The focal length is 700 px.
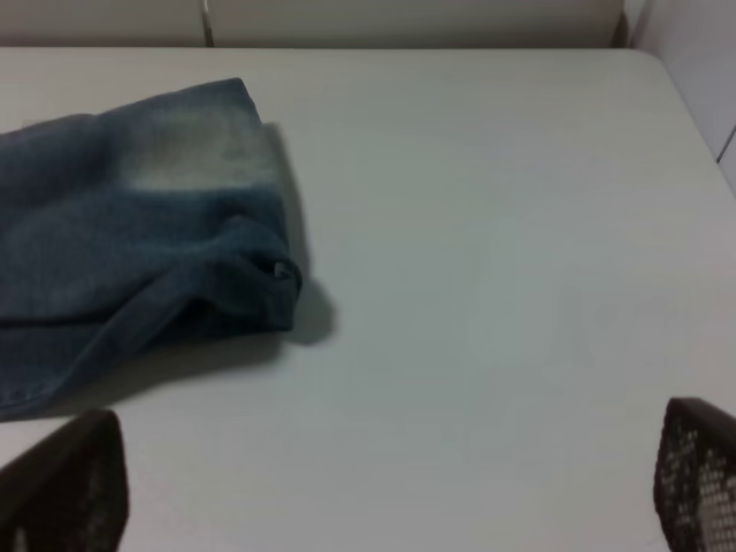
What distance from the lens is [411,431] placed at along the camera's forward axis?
1.380 ft

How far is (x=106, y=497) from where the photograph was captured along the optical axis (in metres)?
0.104

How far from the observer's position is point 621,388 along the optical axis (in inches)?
17.59

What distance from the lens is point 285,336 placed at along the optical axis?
0.461m

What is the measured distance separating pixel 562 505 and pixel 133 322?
0.270m

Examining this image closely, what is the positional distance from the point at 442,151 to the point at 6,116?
0.366 meters

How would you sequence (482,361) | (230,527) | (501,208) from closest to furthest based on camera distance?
1. (230,527)
2. (482,361)
3. (501,208)

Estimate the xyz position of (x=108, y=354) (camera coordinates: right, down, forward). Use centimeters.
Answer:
(-15.6, 4.6, 42.2)

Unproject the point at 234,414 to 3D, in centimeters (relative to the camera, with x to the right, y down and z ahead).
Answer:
(-8.2, 8.3, 42.4)

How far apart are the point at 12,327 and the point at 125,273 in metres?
0.073

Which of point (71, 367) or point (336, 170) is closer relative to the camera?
point (71, 367)

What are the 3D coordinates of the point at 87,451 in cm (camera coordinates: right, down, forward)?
(-3.9, 2.4, 9.9)

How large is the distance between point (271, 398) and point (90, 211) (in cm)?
18.9

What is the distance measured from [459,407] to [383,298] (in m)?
0.096

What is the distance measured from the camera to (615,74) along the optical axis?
2.198 ft

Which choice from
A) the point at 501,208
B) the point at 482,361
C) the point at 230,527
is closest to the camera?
the point at 230,527

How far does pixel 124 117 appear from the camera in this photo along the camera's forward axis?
54.0 cm

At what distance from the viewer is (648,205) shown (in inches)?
21.92

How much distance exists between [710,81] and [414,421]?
16.14 inches

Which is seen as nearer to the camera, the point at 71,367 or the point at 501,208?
the point at 71,367

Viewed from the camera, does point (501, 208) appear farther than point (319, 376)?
Yes

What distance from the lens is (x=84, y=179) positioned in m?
0.504

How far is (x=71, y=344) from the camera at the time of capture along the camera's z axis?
1.424ft
